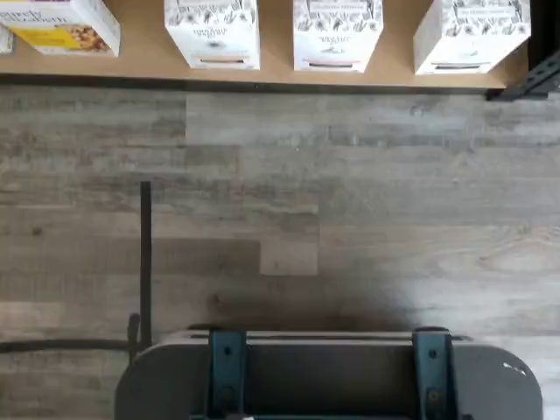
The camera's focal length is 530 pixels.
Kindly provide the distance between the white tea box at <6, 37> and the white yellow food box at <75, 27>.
around 7.6 inches
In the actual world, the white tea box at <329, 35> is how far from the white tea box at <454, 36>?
around 6.6 inches
